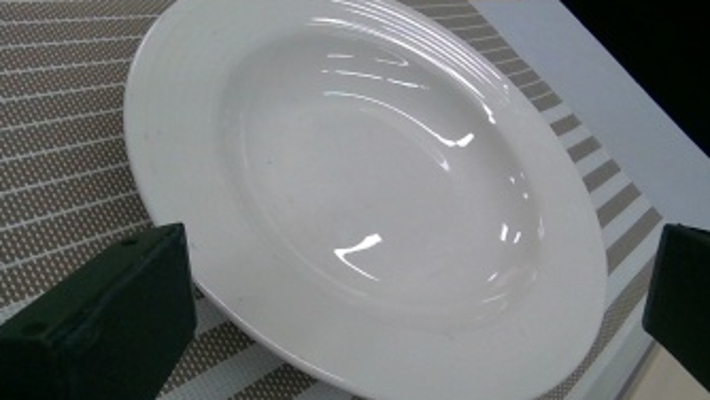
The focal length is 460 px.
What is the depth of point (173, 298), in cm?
8.0
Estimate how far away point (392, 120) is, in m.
0.245
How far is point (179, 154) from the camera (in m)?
0.148
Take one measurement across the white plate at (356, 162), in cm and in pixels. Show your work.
Real span ≈ 19.9 cm
Opposite edges: (143, 45), (590, 344)
Span in pixels = √((590 − 143)² + (344 − 45)²) = 538 px
